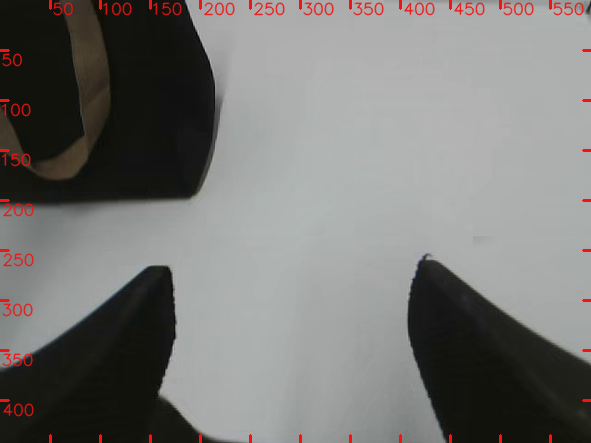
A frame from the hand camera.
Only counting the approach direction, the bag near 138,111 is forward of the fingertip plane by twenty-seven centimetres.
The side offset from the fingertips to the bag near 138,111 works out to twelve centimetres left.
